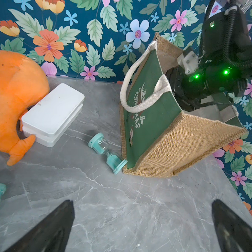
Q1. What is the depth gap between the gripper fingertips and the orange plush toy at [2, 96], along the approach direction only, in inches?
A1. 7.8 in

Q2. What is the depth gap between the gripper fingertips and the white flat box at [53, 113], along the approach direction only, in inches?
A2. 8.8 in

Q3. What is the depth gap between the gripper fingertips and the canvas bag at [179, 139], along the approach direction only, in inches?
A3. 6.9 in

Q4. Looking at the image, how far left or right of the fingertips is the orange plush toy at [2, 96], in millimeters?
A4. 266 mm left

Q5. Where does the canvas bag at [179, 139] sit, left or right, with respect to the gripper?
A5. right

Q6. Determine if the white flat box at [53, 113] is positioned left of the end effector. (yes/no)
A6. yes

